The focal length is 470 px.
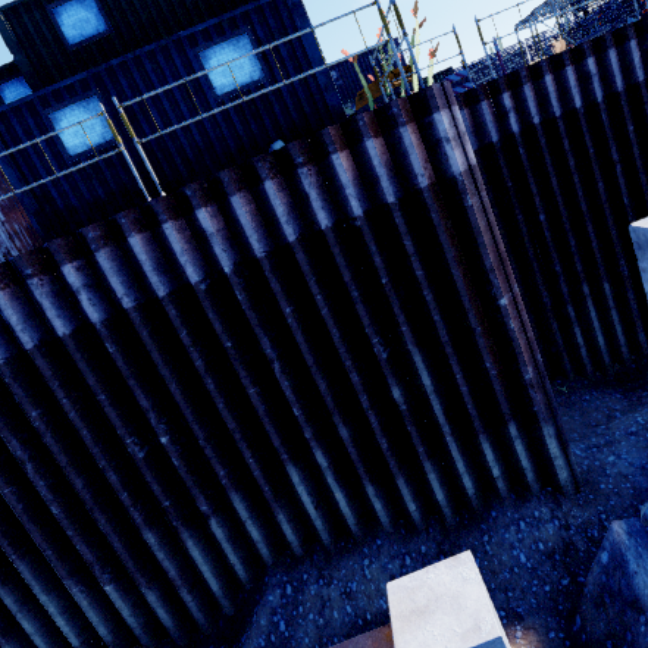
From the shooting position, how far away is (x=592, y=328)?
437 inches

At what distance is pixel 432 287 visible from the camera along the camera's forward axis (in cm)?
683

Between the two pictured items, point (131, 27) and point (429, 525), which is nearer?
point (429, 525)

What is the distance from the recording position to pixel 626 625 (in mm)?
5771

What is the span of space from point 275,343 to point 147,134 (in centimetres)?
465

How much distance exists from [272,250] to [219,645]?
6.55m

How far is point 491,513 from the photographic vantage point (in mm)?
7837

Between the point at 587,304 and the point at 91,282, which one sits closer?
the point at 91,282

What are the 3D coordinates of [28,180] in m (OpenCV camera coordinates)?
(-5.25, -2.64, 8.89)

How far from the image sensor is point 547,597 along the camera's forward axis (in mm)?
6983

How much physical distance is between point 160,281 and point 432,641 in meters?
5.56

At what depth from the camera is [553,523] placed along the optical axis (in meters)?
7.54

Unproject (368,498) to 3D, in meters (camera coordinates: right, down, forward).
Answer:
(0.77, 2.82, 7.93)

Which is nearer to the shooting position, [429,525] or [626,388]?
[429,525]

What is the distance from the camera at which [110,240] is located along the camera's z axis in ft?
22.3

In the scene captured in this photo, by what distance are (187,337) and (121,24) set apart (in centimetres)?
779

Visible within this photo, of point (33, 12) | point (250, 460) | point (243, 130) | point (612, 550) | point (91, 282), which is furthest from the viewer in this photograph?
point (33, 12)

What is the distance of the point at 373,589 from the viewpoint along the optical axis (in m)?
7.65

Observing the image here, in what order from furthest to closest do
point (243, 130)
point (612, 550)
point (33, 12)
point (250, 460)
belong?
point (33, 12) > point (243, 130) > point (250, 460) > point (612, 550)

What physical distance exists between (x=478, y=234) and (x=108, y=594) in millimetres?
8323

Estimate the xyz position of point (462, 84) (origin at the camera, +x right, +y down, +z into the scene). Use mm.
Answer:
(4081, -7078, 12931)

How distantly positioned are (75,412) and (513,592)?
23.2 feet

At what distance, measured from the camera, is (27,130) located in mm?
8662
